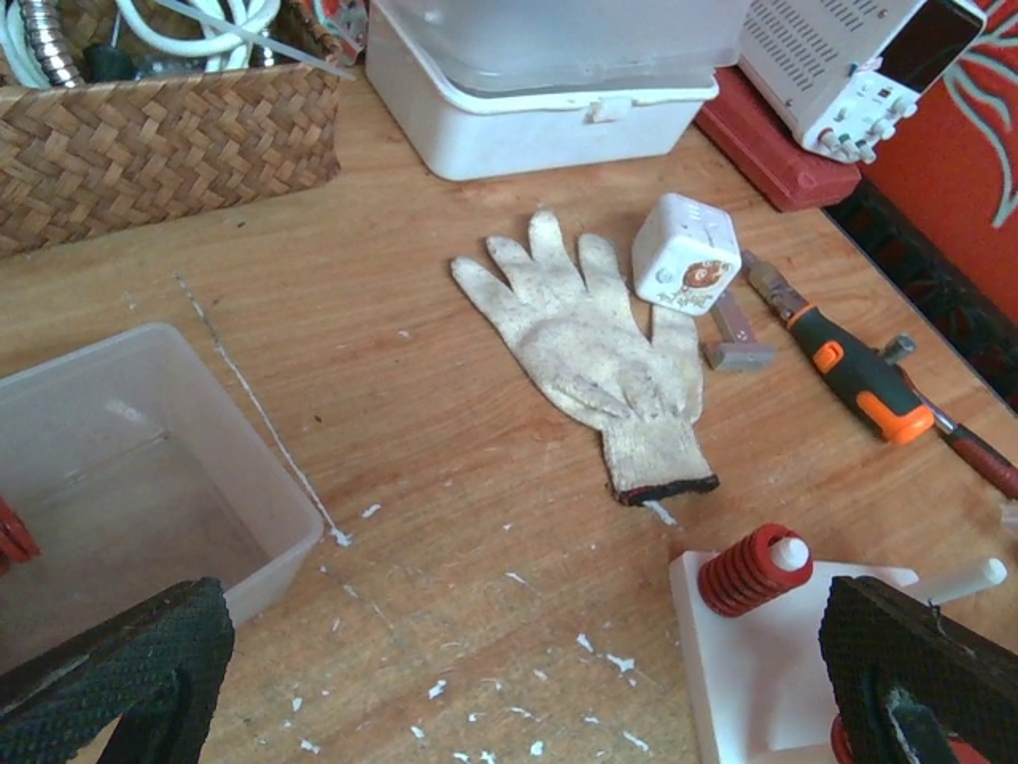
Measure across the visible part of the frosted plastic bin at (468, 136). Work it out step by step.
True size ≈ 26.7 cm
Opposite edges: (367, 79), (673, 147)
Size in the image = √((673 - 367)² + (147 - 79)²) = 313 px
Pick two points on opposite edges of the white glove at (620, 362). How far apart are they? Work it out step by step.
True size ≈ 20.2 cm
Opposite edges: (530, 241), (713, 488)
Size in the image = √((713 - 530)² + (488 - 241)²) = 307 px
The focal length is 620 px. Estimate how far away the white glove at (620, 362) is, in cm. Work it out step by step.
Depth = focal length × true size / size in the image = 620 × 20.2 / 307 = 40.8 cm
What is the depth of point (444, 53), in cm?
38.2
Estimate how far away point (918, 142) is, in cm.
60.6
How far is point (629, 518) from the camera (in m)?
0.34
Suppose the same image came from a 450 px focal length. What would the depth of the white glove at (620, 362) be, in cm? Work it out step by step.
Depth = focal length × true size / size in the image = 450 × 20.2 / 307 = 29.6 cm
